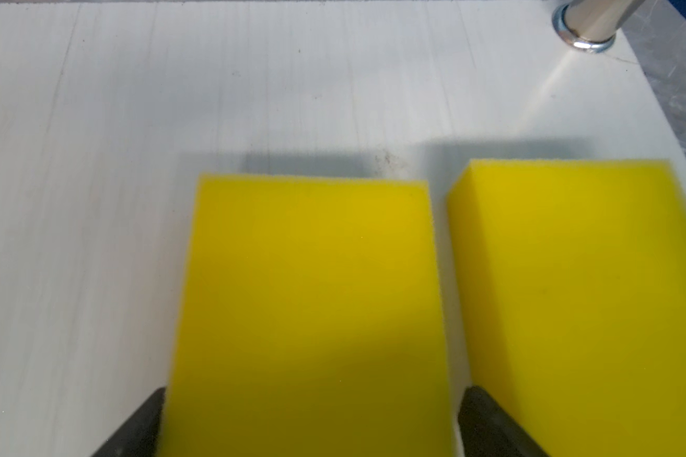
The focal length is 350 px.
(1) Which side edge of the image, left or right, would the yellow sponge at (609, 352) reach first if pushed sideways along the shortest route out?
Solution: Right.
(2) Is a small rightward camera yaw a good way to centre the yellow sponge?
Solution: Yes.
